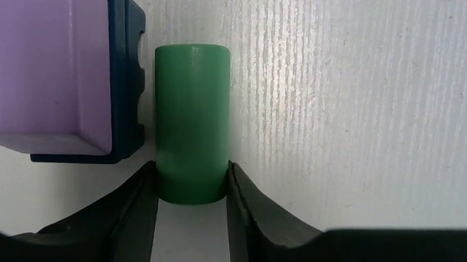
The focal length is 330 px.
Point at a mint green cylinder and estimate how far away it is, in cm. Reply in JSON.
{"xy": [192, 72], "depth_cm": 11.7}
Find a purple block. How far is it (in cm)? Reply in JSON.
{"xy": [34, 55], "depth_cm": 7.7}
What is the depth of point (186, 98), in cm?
11.8
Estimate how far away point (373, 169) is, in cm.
14.9
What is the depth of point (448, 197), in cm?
15.0
